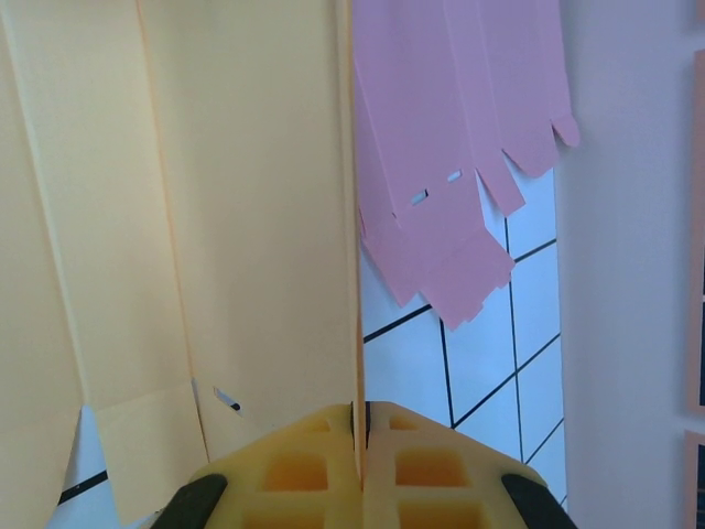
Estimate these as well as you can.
Of the two, the spot at pixel <520, 57> and the orange sheet located at <242, 220>, which is closest to the camera? The orange sheet located at <242, 220>, I think.
Compute the norm of the vector from the spot at pixel <551, 38> to the orange sheet located at <242, 220>. They're about 37.7 cm apart.
Can you tell how far the spot at pixel <22, 185> is from the camera? It's about 13.9 cm away.
How much is the distance from the spot at pixel <22, 185> to the spot at pixel <115, 334>? It comes to 5.8 cm.
i need the depth for the spot at pixel <269, 62> 12.3 cm or so.
How far does the camera sit from the spot at pixel <492, 357>? 35.7 cm from the camera.
Out of the spot at pixel <686, 170> and the spot at pixel <115, 334>, which is closer in? The spot at pixel <115, 334> is in front.
